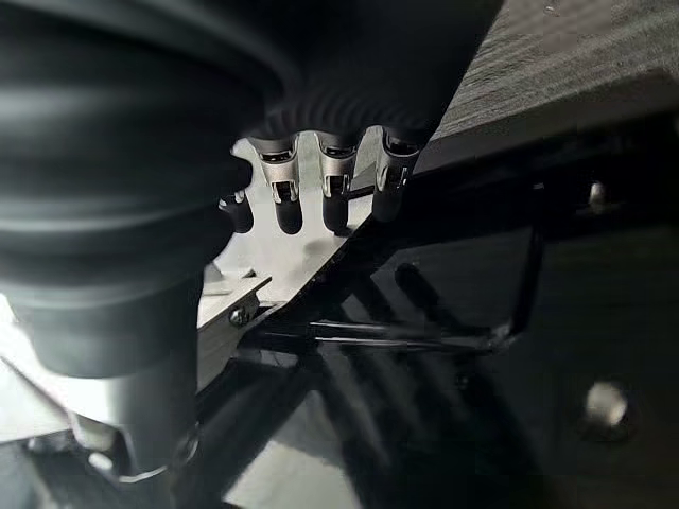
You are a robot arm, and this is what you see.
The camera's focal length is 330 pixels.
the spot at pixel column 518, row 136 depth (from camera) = 139 millimeters.
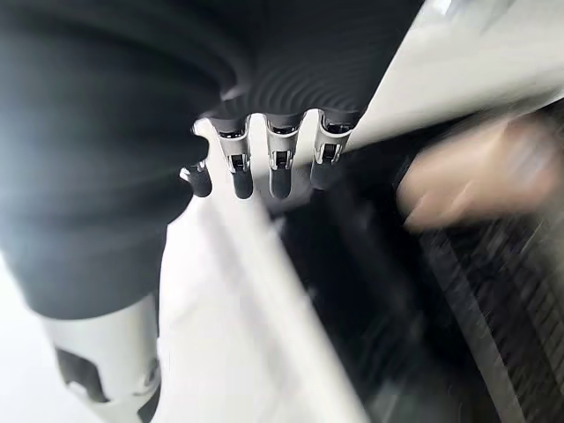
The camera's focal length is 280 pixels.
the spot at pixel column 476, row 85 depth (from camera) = 390 millimeters.
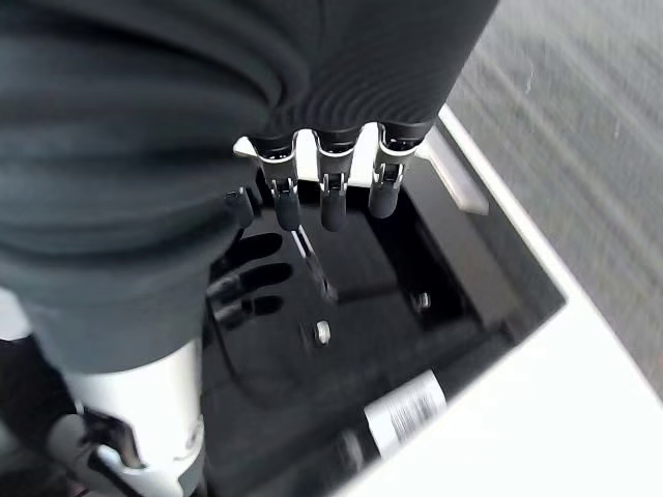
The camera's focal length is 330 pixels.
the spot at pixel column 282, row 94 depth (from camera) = 63 millimeters.
